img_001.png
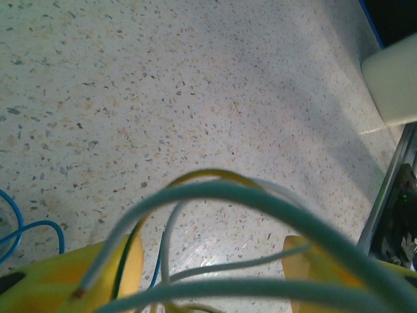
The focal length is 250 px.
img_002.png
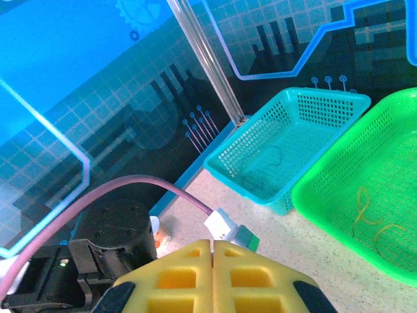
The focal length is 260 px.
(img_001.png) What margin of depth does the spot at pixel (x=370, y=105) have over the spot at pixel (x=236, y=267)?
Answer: 0.210 m.
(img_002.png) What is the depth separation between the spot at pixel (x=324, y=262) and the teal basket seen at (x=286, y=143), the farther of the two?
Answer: 0.264 m, approximately.
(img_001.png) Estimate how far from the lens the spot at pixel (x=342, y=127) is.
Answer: The camera is 0.318 m from the spot at pixel (x=342, y=127).
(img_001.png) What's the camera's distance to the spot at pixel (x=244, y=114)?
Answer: Its depth is about 0.216 m.
